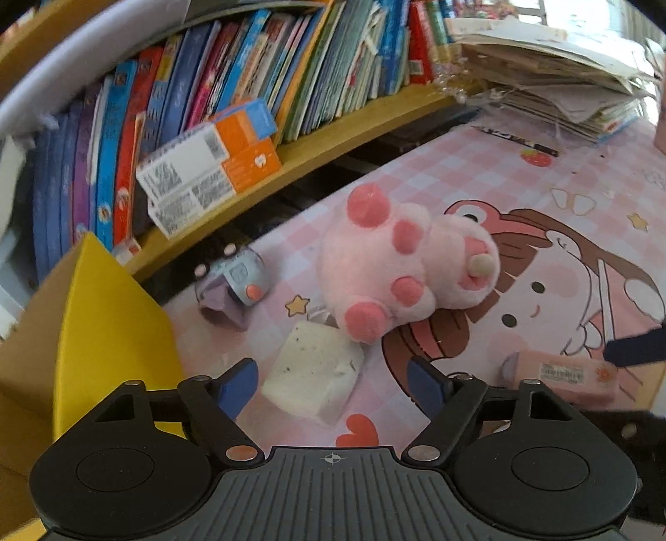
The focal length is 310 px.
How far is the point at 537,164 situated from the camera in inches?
10.54

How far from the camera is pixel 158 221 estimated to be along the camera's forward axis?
0.272 meters

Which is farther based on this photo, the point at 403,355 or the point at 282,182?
the point at 282,182

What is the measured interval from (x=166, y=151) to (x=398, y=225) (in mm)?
237

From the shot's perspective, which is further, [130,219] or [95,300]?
[130,219]

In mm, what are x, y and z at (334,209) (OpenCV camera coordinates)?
(0, -77, 304)

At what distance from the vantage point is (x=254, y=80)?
0.288 m

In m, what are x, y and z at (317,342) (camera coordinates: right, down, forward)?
(-0.010, 0.032, 0.175)

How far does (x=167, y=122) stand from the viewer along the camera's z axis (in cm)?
26.9

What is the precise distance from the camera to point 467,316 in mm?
190

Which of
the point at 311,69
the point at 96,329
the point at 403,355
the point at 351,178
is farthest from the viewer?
the point at 351,178

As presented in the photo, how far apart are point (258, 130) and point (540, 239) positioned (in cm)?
27.8

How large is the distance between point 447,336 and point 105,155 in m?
0.367

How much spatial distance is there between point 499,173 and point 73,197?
0.465 m

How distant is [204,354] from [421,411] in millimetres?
170

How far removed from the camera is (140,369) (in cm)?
16.4

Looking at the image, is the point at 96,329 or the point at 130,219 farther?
the point at 130,219

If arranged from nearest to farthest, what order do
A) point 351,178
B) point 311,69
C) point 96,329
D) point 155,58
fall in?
point 96,329, point 155,58, point 311,69, point 351,178

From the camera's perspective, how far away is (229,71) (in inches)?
10.44

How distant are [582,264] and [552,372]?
0.108 m

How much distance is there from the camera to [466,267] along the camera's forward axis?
156 mm

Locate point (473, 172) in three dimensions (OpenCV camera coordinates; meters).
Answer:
(0.146, -0.120, 0.286)

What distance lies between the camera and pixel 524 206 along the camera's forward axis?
0.236 m
